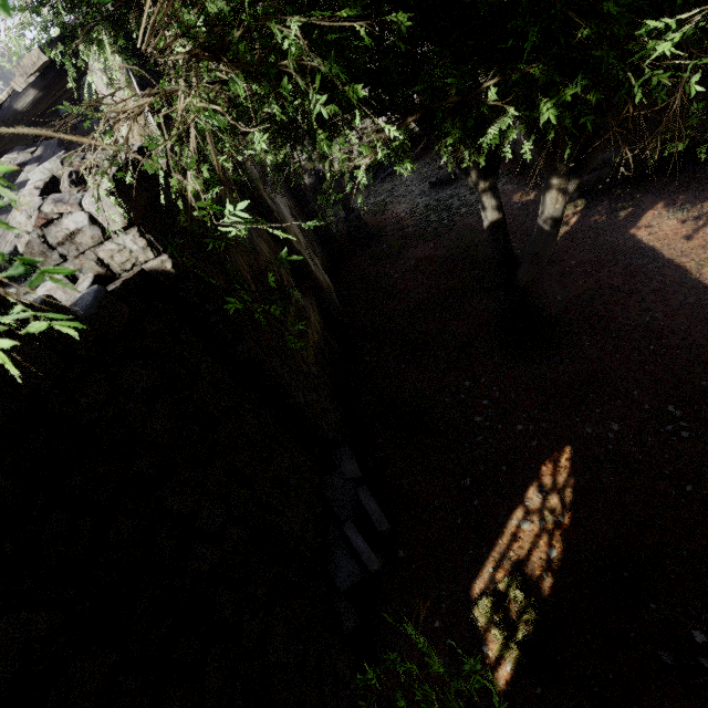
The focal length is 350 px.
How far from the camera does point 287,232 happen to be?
348 inches

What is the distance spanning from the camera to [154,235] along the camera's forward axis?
378 cm

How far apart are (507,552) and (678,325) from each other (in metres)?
5.42

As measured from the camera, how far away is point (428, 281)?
11.2 metres

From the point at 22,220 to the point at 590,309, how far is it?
9.69 meters

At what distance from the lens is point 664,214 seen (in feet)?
28.8

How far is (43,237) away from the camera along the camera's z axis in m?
3.59

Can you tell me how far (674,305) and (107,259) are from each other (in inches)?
379

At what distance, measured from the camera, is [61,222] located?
11.5 ft

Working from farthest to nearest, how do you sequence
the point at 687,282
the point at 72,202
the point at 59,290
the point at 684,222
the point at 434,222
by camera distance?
1. the point at 434,222
2. the point at 684,222
3. the point at 687,282
4. the point at 59,290
5. the point at 72,202

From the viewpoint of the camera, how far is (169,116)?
18.9 feet

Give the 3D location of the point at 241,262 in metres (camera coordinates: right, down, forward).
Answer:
(-1.98, -1.61, 6.25)

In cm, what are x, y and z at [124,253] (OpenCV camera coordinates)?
(-246, -107, 380)

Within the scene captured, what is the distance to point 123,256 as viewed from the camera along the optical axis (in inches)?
150

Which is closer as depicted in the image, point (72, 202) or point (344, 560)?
point (72, 202)

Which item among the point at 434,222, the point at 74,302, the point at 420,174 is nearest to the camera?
the point at 74,302

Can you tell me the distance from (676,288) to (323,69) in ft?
28.5

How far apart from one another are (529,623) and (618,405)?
389cm

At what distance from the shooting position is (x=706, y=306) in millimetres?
6781

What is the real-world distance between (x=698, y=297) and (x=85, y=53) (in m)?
10.4

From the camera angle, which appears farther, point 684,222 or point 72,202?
point 684,222

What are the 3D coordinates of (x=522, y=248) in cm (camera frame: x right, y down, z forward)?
(488, -306, 1025)

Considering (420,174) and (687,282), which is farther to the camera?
(420,174)
